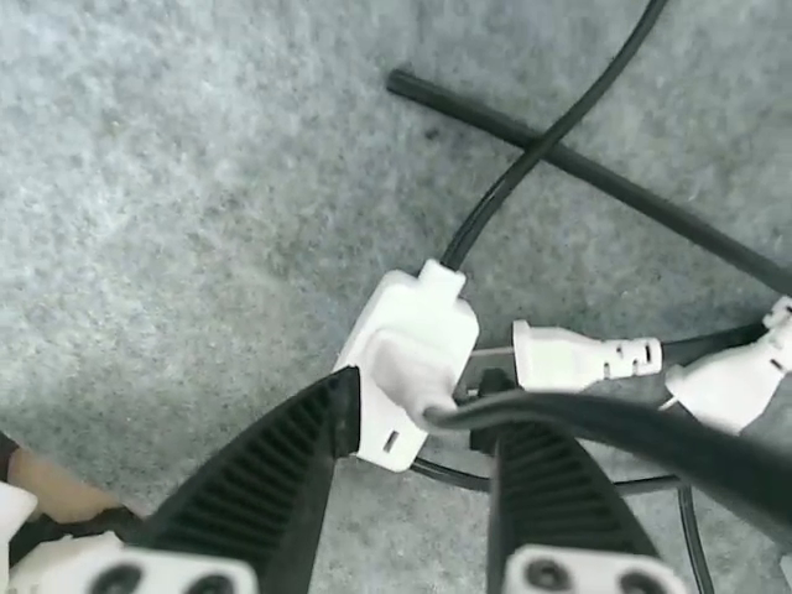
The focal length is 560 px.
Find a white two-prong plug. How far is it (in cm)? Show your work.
Position in the image: (576, 354)
Edges: (514, 354), (662, 361)
Size in the image = √((662 - 514)² + (361 - 354)²) = 148 px
Physical size ≈ 4.1 cm
Distance = focal length × physical size / size in the image = 560 × 4.1 / 148 = 15.5 cm
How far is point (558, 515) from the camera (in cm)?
8.5
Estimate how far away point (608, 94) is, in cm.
13.9
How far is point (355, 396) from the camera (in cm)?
11.8
